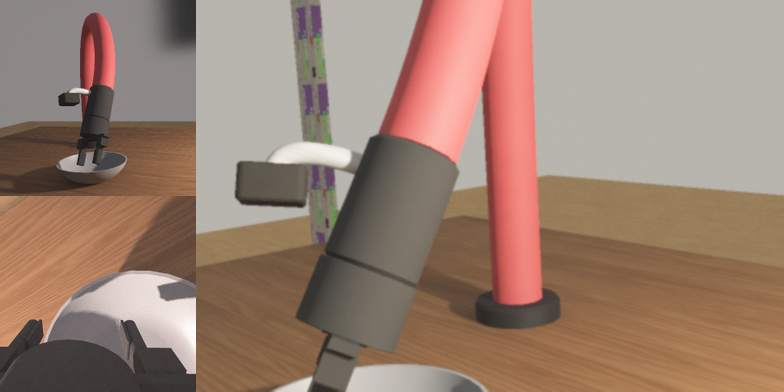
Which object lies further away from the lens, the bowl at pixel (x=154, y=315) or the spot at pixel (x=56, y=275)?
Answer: The spot at pixel (x=56, y=275).
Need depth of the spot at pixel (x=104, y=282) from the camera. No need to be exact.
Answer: Approximately 6 inches.
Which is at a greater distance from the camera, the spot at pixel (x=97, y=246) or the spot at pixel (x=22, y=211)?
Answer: The spot at pixel (x=22, y=211).
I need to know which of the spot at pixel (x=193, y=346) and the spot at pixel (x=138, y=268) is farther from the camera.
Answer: The spot at pixel (x=138, y=268).
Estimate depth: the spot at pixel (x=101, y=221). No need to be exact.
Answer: Approximately 8 inches.
